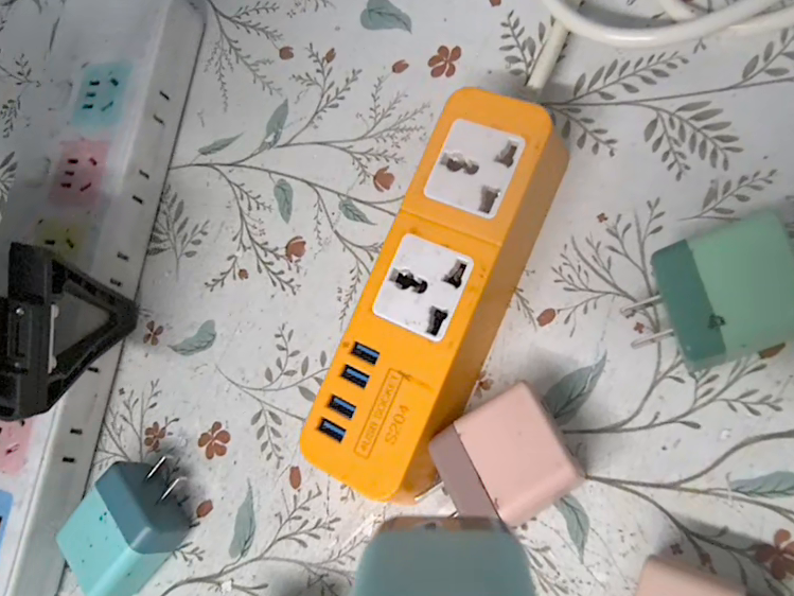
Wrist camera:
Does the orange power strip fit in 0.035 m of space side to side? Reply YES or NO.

NO.

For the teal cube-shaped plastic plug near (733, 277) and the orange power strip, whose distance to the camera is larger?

The orange power strip.

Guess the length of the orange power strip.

0.157 m.

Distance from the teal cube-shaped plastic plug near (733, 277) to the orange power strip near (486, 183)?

0.099 m.

